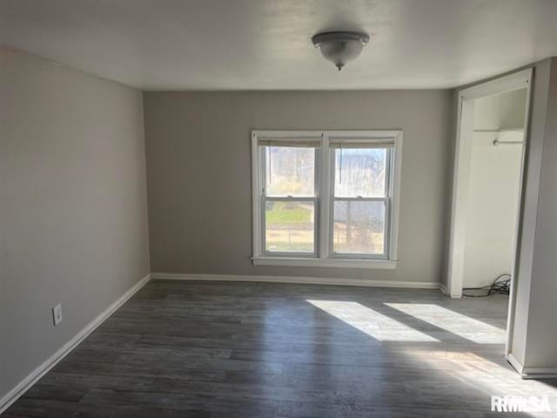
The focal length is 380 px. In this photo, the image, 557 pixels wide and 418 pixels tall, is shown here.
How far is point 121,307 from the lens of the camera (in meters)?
3.75

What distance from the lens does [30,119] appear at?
2498 mm

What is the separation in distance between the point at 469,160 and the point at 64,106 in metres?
3.68

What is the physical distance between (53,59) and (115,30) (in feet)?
3.24

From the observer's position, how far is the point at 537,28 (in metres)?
1.85

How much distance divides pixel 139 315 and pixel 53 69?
7.21ft

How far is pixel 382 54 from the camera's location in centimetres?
242

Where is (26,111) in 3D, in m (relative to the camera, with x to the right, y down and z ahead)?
(-1.63, -0.63, 2.47)

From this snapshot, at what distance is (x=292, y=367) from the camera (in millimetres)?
2732

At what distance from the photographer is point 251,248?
443cm

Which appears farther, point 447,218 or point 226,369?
point 447,218

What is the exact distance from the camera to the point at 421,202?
417 cm

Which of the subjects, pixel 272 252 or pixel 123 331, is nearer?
pixel 123 331

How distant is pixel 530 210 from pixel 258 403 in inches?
86.3

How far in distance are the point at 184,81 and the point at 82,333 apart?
7.72 ft

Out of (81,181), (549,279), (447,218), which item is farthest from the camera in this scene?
(447,218)

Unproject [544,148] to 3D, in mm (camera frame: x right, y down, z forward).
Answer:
(1703, -387, 2441)

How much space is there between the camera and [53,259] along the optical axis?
9.09 feet

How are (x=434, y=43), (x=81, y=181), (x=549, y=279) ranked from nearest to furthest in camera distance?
(x=434, y=43), (x=549, y=279), (x=81, y=181)

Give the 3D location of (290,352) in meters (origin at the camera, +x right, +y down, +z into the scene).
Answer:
(0.09, 1.11, 2.95)

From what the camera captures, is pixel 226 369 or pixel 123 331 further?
pixel 123 331

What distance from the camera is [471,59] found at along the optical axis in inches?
102

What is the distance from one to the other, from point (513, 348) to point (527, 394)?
1.30 ft
